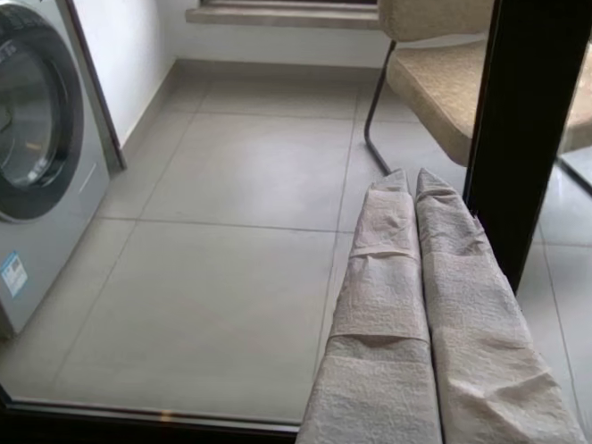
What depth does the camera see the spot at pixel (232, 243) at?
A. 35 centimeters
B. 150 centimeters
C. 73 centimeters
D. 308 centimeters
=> B
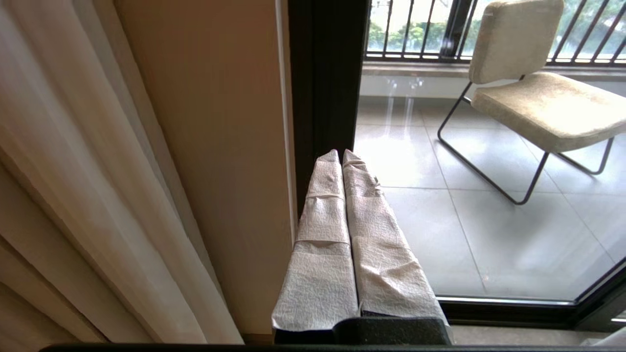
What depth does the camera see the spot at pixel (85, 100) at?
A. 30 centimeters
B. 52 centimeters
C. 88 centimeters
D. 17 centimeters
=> A
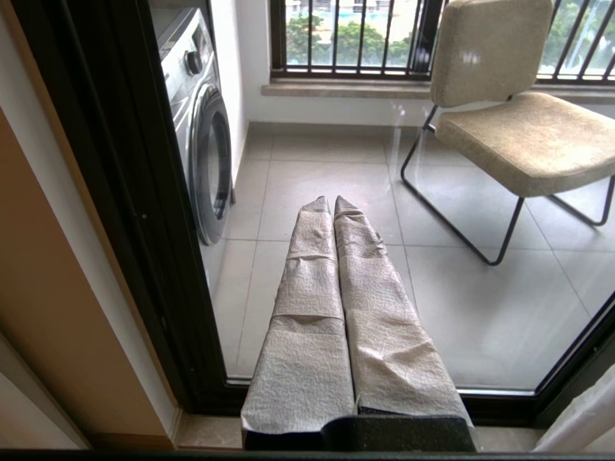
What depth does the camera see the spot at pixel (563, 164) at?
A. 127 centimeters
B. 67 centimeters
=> A
